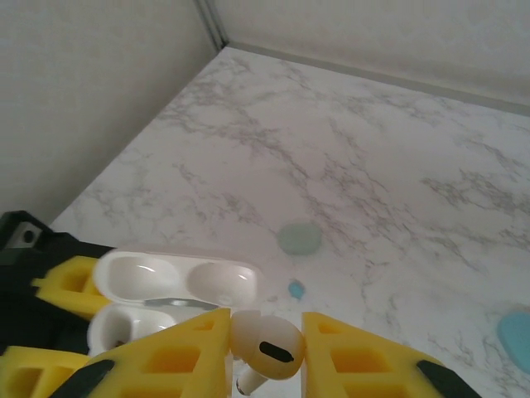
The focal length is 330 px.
Operator: Tell me how wide the mint green pebble is. Answer in centimetres.
Robot: 6.5
Operator: how far is the mint green pebble located at (299, 239) from the white earbud located at (269, 344) in real life
Answer in centimetres.
Robot: 39.5
Operator: how far the small blue bud located at (296, 288) from the open case located at (170, 286)
Answer in centimetres.
Robot: 34.2
